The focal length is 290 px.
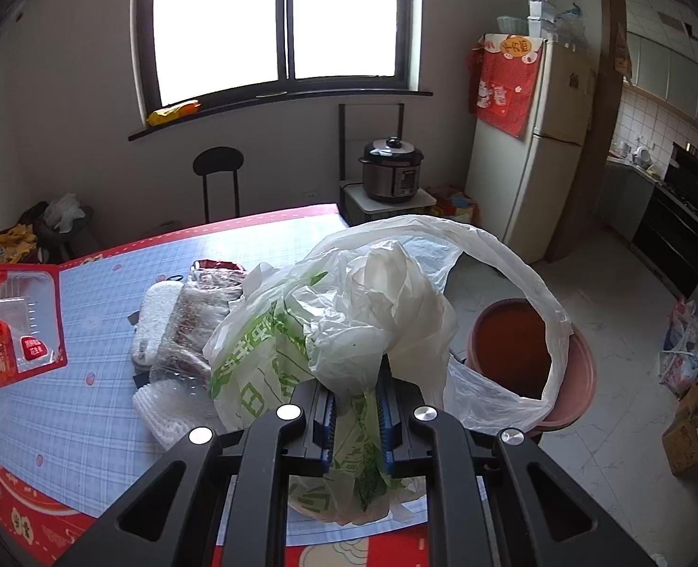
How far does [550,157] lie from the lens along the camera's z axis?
1087 mm

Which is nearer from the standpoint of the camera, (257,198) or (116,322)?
(116,322)

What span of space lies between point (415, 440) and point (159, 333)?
38.9 centimetres

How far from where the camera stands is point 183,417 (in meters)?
0.248

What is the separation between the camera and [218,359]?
0.125 m

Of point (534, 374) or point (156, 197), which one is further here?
point (156, 197)

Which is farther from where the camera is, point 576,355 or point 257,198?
point 257,198

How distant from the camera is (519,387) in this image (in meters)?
0.534

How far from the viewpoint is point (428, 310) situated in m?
0.122

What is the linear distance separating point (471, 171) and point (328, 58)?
3.478 feet

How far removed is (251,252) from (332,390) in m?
0.497

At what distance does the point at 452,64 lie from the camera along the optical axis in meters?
1.203

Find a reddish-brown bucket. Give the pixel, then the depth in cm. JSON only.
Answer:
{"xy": [577, 379], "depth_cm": 38.2}

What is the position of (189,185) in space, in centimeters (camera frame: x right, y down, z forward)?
(-79.0, -48.6, 121.8)

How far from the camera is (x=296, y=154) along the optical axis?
1345 mm

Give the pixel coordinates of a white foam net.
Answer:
(164, 402)

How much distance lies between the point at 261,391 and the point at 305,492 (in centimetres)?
4.7

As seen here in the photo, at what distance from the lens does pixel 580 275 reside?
1.577 metres

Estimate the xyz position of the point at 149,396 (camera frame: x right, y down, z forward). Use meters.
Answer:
(-0.237, 0.134, 0.263)
